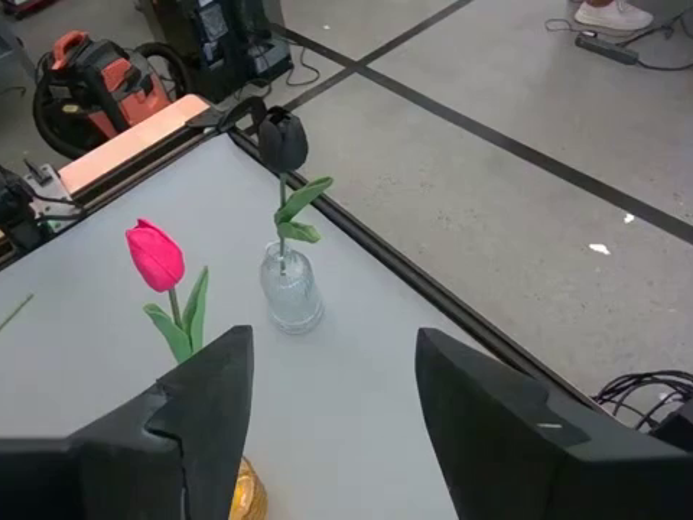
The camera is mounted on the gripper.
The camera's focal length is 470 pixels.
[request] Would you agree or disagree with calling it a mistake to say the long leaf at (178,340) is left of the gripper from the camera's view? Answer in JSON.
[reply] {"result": "disagree"}
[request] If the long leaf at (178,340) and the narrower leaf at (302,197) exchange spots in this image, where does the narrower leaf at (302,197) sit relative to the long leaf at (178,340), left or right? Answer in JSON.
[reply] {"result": "left"}
